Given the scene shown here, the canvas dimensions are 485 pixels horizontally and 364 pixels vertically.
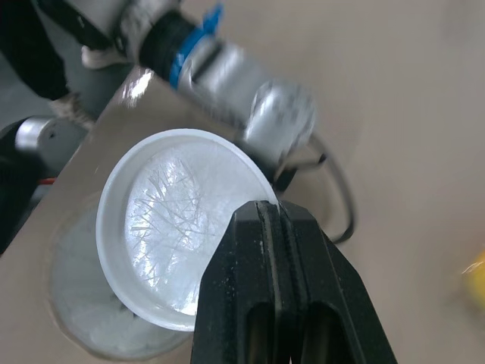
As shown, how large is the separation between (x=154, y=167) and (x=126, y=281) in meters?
0.046

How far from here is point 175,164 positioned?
118 millimetres

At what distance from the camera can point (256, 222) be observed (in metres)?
0.074

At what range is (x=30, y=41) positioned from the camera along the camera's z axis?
85.9cm

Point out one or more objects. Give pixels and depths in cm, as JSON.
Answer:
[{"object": "lid", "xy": [174, 219], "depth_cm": 11.9}]

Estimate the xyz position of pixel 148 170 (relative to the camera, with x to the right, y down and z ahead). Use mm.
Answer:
(-38, -5, 120)

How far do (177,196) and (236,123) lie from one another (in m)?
0.123

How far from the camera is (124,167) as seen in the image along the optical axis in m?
0.116

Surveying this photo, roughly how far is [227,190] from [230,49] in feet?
0.511

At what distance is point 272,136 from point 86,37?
6.60 inches

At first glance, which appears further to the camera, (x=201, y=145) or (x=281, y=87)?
(x=281, y=87)

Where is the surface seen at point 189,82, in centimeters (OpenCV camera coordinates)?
(-4.1, -7.6, 22.3)

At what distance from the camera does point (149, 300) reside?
4.48 inches

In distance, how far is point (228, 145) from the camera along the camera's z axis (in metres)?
0.110

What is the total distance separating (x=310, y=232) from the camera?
0.070 m

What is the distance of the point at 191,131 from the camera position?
113 mm

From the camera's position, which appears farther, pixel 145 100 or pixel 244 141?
pixel 145 100

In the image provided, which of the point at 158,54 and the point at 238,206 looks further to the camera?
the point at 158,54
